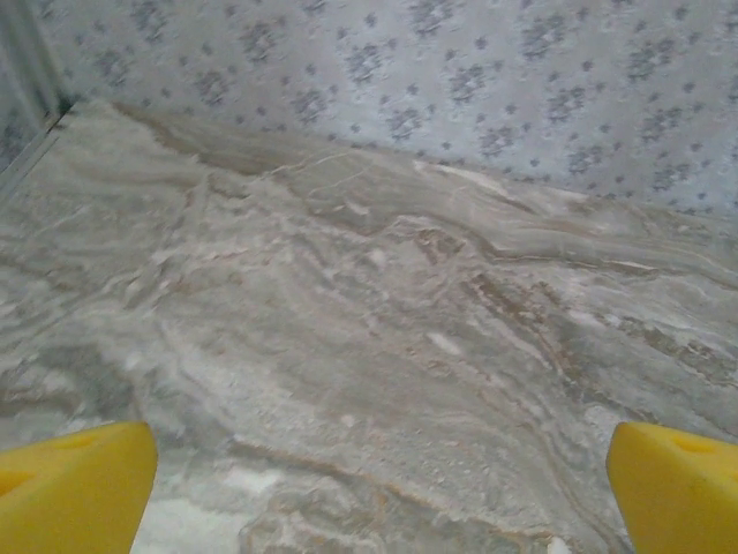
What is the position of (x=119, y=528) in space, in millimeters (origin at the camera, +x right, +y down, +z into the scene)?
(-46, 45, 80)

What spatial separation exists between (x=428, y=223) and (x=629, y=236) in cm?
25.3

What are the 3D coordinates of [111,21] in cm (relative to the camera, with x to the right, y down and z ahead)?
(-28.3, -27.6, 48.1)

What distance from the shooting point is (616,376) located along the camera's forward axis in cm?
42.1

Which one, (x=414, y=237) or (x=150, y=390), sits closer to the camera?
(x=150, y=390)

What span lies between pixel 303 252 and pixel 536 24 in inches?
12.87

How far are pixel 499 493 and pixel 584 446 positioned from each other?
0.089 m

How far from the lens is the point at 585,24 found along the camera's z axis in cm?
44.7

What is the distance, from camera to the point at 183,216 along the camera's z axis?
0.454 meters

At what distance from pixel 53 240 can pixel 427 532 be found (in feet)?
1.336

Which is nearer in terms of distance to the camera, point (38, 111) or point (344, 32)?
point (344, 32)

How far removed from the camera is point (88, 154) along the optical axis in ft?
1.589

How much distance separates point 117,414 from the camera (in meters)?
0.331

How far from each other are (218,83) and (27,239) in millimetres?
263

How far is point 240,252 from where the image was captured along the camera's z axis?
0.438 meters

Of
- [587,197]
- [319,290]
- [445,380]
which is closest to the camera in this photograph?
[445,380]

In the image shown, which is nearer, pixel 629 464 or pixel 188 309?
pixel 629 464

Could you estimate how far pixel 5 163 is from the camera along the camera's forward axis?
0.479 m

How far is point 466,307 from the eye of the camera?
0.441 meters

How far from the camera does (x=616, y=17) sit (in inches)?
17.30

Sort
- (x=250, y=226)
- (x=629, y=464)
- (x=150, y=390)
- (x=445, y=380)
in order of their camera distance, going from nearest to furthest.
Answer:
(x=629, y=464) < (x=150, y=390) < (x=445, y=380) < (x=250, y=226)

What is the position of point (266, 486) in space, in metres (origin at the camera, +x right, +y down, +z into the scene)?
(-0.076, 0.148, 0.319)

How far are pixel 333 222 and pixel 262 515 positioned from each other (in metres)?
0.283
